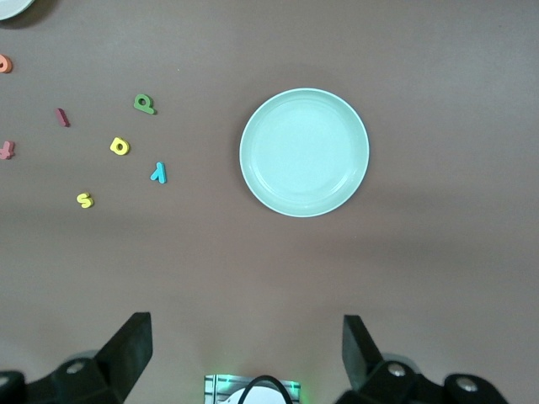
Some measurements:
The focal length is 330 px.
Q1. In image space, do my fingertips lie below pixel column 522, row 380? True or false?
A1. False.

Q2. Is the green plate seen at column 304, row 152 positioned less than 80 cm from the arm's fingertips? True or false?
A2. True.

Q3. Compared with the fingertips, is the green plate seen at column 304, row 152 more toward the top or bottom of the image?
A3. Top.

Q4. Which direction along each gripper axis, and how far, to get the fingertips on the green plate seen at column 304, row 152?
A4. Right: 6.7 cm, up: 9.8 cm, forward: 37.1 cm.

